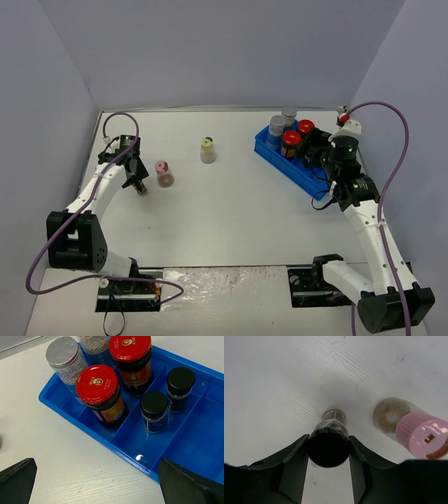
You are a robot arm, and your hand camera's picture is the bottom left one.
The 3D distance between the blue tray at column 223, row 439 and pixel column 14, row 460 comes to 433 mm.
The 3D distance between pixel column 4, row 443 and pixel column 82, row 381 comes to 292 mm.
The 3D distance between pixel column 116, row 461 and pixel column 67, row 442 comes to 119 mm.
